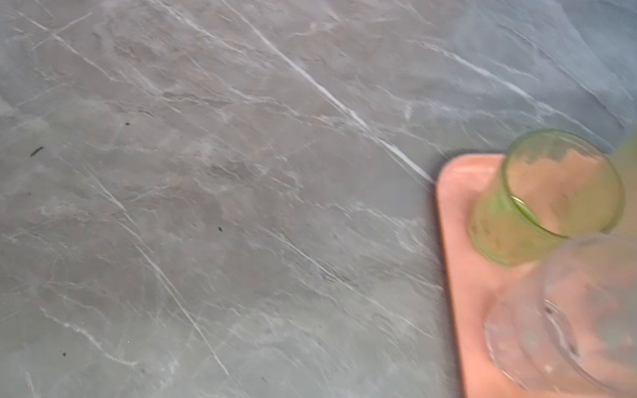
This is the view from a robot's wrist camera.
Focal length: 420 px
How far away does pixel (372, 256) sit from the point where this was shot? Around 33.2cm.
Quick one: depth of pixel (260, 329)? Around 30.0cm.
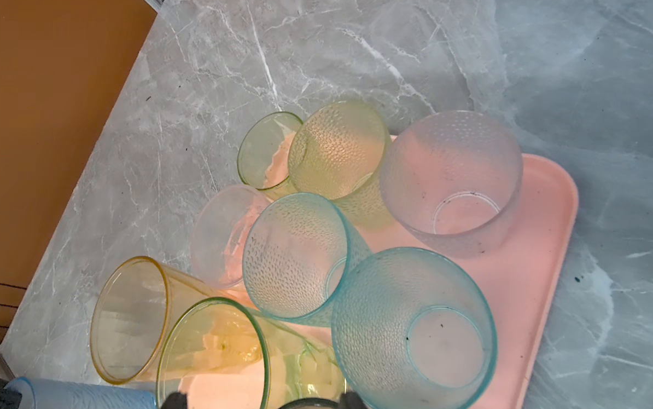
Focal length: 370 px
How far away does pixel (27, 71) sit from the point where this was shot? Around 56.2cm.
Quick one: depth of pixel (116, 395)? Around 33.9cm.
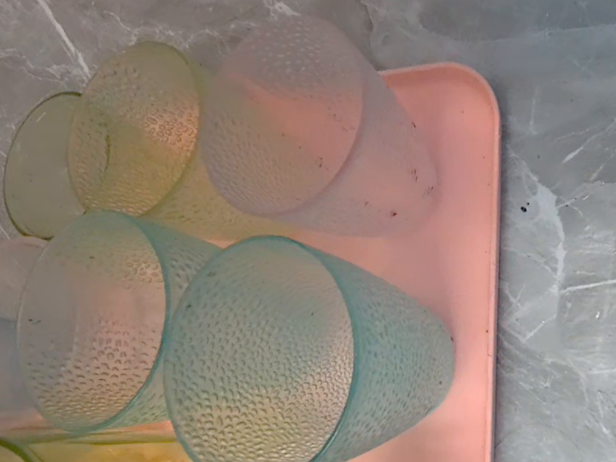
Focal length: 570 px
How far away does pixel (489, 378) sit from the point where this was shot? Around 26.6cm.
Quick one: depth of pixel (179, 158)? Around 26.8cm.
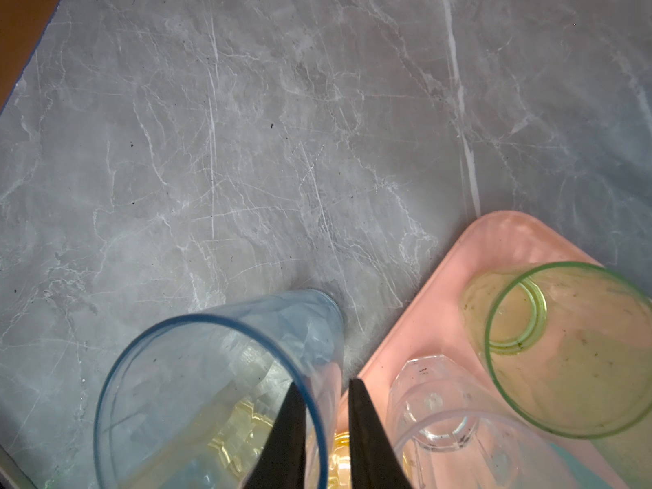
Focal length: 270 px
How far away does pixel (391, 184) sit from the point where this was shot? Around 21.6cm.
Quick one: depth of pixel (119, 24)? Around 26.5cm.
